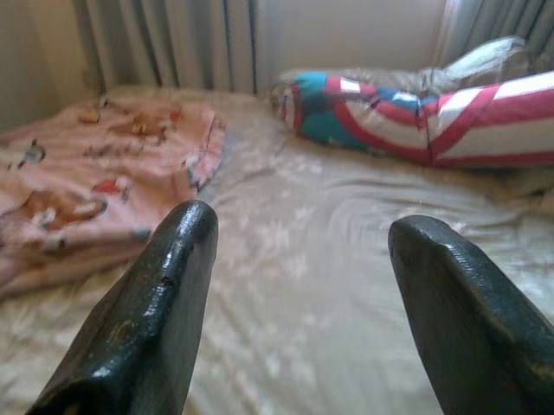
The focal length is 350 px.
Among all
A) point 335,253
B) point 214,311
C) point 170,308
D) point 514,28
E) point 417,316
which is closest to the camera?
point 170,308

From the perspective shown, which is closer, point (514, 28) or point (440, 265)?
point (440, 265)

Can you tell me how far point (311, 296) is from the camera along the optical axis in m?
0.583

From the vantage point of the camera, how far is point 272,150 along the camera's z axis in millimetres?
1026

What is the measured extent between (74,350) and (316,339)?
0.495 m

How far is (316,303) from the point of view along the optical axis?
0.571 metres

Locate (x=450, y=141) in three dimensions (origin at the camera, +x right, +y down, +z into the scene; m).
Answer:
(0.445, -0.172, 0.893)

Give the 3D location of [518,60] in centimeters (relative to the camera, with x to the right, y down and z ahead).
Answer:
(70.5, -43.0, 100.8)

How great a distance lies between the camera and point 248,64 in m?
1.409

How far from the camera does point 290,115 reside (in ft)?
3.529

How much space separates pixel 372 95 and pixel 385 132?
121 millimetres

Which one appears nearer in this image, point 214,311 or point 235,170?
point 214,311

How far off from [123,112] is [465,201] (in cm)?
105.6

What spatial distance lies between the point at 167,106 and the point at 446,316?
1.242 m

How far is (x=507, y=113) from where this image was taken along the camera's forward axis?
2.662 ft

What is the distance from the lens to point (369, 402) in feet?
1.433

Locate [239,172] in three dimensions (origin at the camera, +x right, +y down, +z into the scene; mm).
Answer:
(-100, -92, 910)

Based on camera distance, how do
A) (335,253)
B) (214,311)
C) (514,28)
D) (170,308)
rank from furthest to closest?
(514,28)
(335,253)
(214,311)
(170,308)

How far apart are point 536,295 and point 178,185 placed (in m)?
0.710

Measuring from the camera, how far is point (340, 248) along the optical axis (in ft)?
2.261

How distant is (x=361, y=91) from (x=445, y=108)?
233 millimetres

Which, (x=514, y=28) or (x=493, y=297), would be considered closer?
(x=493, y=297)

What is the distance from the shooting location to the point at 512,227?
776 millimetres
